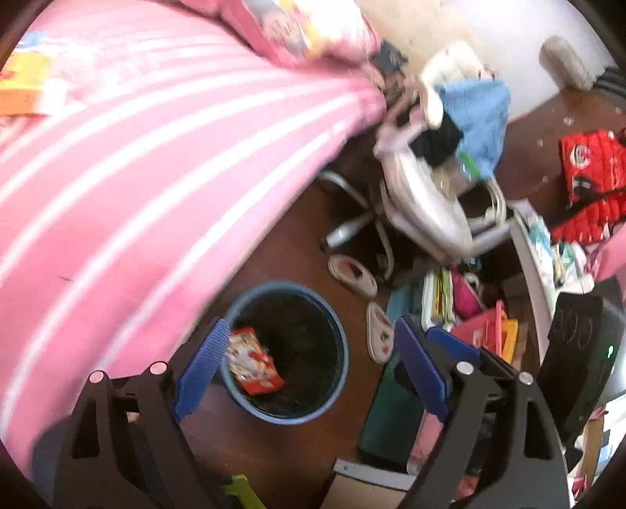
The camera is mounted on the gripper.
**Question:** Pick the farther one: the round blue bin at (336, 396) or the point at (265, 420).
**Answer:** The round blue bin at (336, 396)

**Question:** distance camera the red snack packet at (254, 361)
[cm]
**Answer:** 56.1 centimeters

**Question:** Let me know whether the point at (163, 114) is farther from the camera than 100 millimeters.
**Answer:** Yes

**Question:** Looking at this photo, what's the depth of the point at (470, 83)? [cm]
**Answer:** 68.0 centimeters

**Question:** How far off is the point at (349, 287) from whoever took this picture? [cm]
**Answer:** 98.4 centimeters

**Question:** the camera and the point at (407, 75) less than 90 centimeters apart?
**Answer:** No

